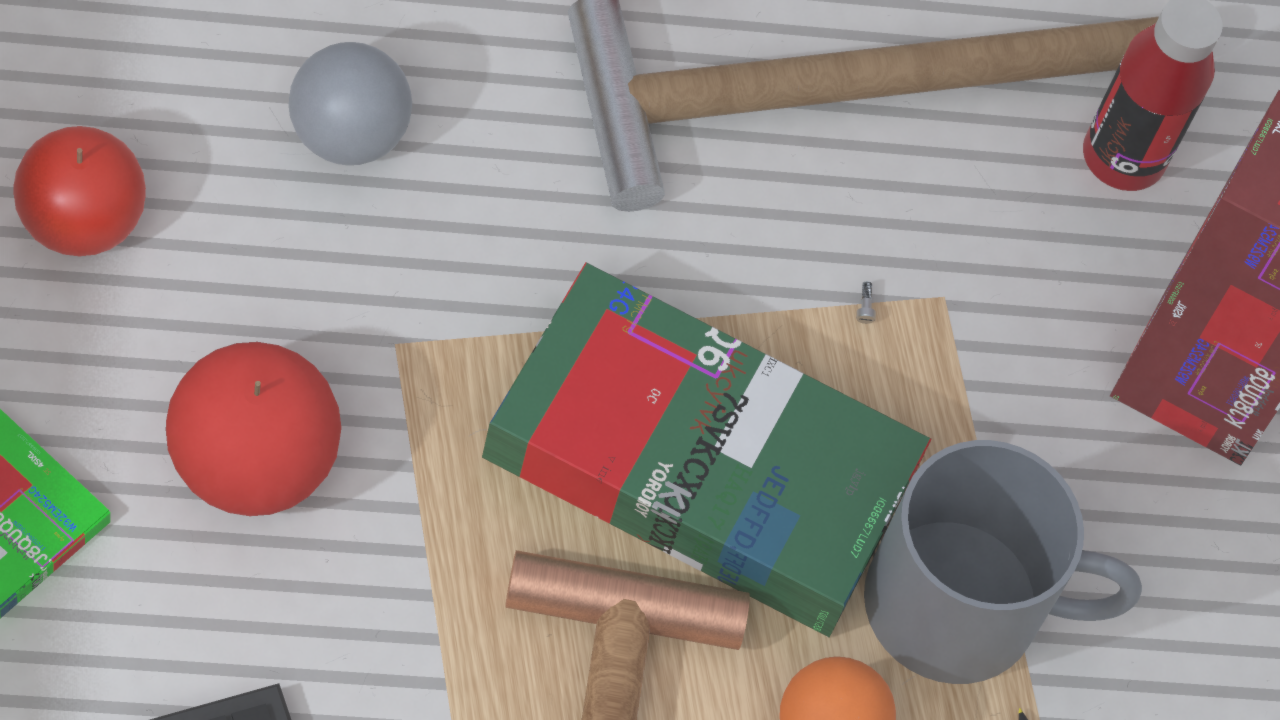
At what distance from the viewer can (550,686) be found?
5.470 feet

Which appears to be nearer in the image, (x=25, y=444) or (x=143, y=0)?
(x=25, y=444)

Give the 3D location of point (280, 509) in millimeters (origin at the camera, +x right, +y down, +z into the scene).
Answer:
(-164, 68, 1657)

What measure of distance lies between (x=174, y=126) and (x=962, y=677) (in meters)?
0.468

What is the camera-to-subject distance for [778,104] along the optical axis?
1809mm

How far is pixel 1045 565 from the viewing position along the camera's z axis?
5.559 feet

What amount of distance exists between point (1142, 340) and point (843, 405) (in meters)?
0.147

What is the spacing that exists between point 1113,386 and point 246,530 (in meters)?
0.431

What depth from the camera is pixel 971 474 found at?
168.0 centimetres

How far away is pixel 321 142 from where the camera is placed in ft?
5.707

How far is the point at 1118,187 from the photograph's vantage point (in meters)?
1.829

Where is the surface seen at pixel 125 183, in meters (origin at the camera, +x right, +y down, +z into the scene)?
(-0.241, -0.083, 1.700)

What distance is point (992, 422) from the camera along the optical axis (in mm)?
1761

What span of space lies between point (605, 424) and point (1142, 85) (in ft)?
1.028

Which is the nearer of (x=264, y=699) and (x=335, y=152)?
(x=264, y=699)

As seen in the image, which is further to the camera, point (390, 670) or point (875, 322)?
point (875, 322)

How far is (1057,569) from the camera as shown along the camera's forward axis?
5.486ft
